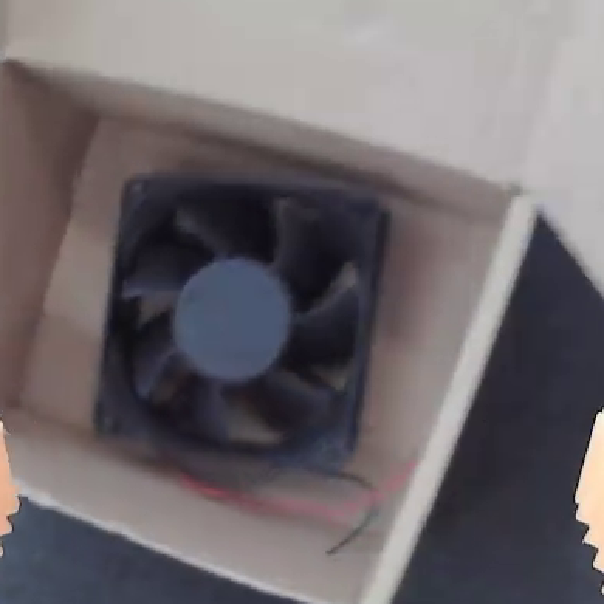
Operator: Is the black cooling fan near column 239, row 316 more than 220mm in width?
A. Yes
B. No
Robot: B. No
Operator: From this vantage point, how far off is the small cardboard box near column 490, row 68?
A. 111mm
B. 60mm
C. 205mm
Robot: C. 205mm
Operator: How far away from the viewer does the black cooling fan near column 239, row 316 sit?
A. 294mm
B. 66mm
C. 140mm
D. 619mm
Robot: A. 294mm
